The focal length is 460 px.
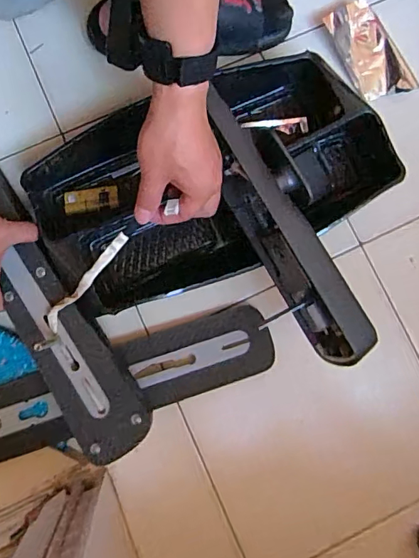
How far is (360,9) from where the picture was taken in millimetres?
581

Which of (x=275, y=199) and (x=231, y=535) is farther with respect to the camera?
(x=231, y=535)

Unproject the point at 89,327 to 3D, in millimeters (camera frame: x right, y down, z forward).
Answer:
(-131, 49, 506)

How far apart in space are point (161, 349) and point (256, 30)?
42.2cm

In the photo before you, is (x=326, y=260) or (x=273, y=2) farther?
(x=273, y=2)

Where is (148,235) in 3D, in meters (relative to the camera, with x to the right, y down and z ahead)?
(-0.081, -0.059, 0.600)

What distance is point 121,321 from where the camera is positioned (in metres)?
0.589

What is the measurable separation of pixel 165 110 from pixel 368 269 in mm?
389

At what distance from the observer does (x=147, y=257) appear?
59.6 centimetres

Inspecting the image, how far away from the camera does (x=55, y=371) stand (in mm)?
509

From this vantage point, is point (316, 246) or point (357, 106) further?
point (357, 106)

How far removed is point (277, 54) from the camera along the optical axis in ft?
2.024

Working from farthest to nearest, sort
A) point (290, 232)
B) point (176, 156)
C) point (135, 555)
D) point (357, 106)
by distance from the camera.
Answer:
point (135, 555) → point (357, 106) → point (290, 232) → point (176, 156)

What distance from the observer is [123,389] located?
0.503 meters

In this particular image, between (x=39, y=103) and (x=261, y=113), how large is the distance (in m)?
0.301

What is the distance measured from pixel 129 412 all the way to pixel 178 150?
0.280 m

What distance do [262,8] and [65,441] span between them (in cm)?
57.3

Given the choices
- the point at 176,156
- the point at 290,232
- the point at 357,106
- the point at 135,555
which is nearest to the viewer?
the point at 176,156

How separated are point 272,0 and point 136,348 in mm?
472

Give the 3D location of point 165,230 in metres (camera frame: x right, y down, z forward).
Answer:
(-0.060, -0.066, 0.602)

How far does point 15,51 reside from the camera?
1.864 ft

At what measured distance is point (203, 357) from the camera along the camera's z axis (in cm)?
59.2

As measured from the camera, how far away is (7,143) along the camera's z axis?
57.1 centimetres
